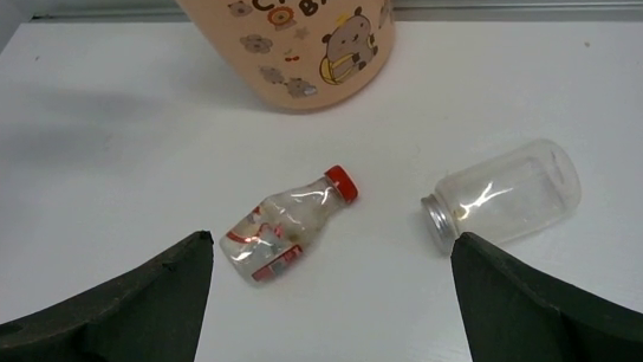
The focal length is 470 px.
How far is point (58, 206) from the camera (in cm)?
61.8
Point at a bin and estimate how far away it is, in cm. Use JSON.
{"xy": [298, 17], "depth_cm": 42.3}
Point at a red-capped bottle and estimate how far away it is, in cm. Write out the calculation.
Position in the image: (291, 228)
Edge pixels: (235, 269), (344, 173)
Span in the image = √((344 − 235)² + (269 − 173)²) = 145 px
True span ≈ 14.5 cm
Distance = focal length × true span / span in the image = 470 × 14.5 / 145 = 47.0 cm
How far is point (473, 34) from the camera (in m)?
0.556
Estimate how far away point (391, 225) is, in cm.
47.5
